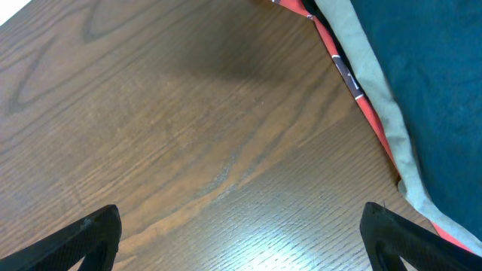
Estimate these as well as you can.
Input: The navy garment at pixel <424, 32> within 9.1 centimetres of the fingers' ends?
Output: no
